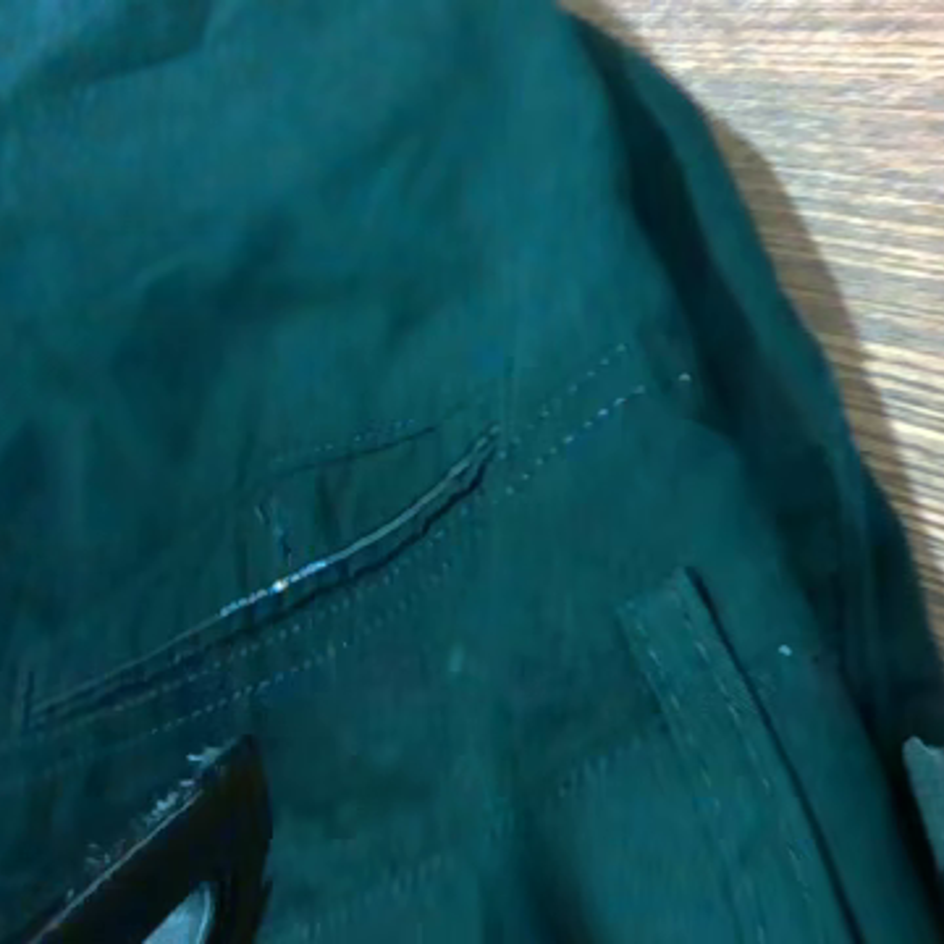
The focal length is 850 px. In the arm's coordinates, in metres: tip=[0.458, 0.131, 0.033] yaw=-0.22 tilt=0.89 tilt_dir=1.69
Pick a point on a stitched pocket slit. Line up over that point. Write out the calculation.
Stitched pocket slit: at (373, 536)
Going straight down, the gripper lands at: (683, 791)
Offset right in the image ≈ -0.065 m
Offset up in the image ≈ 0.048 m
Image right, in the arm's axes = (cos(yaw), sin(yaw)) = (cos(-0.22), sin(-0.22)) = (0.976, -0.218)
Image up, in the arm's axes = (-sin(yaw), cos(yaw)) = (0.218, 0.976)
Move = offset right × image right + offset up × image up = -0.065 × (0.976, -0.218) + 0.048 × (0.218, 0.976) = (-0.053, 0.061) m
Target = tip + move = (0.458, 0.131) + (-0.053, 0.061) = (0.405, 0.192) m
Distance to move = √((-0.053)² + 0.061²) = 0.081 m
Lined up already (within 0.02 m)? 0.081 ≥ 0.02, so no
